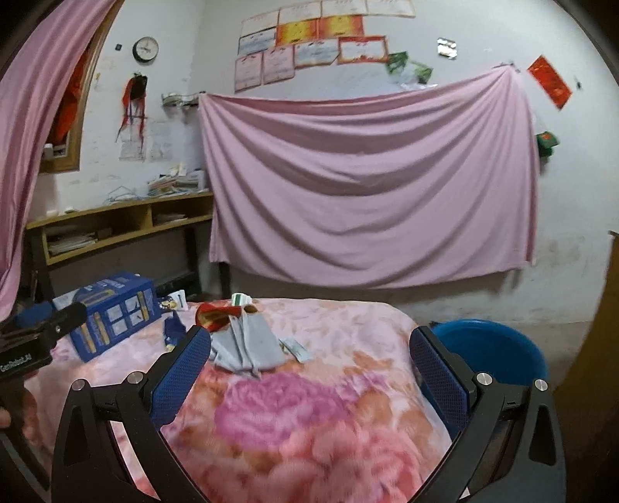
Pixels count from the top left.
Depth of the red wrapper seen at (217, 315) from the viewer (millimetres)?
311 mm
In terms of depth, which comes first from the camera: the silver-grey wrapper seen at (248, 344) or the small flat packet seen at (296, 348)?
the silver-grey wrapper
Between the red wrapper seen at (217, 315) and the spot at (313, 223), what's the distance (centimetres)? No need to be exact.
90 cm
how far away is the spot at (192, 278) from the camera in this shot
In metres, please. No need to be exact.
1.54 m
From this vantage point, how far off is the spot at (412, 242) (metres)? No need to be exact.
1.03 m
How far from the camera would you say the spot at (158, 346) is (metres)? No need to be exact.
0.28 m
